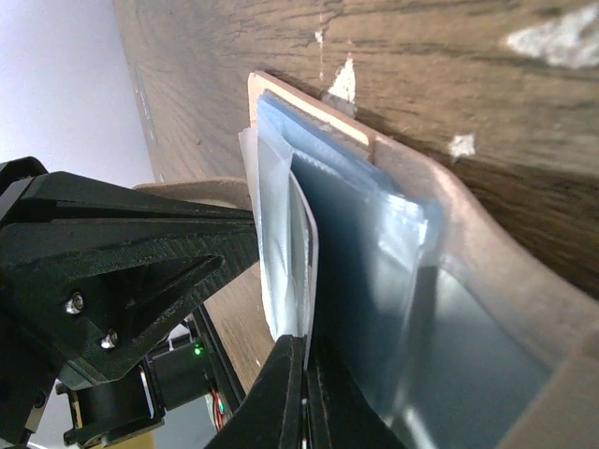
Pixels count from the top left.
Depth reading at point [65, 271]? I need it in inches. No need to be exact. Number only.
4
What's the camera depth reading for point [170, 227]? I need it in inches. No need to be exact. Number only.
5
Quick one: point [138, 144] nearer the lens than point [117, 326]? (Y/N)
N
How much is the distance from point [117, 326] to point [404, 256]? I need it in inches. No need to be exact. Number only.
4
which one closer to camera, point [404, 256] or point [338, 306]?
point [404, 256]
How far away from the viewer does point [168, 62] sit? I need it in inches. No need to be exact. Number only.
9
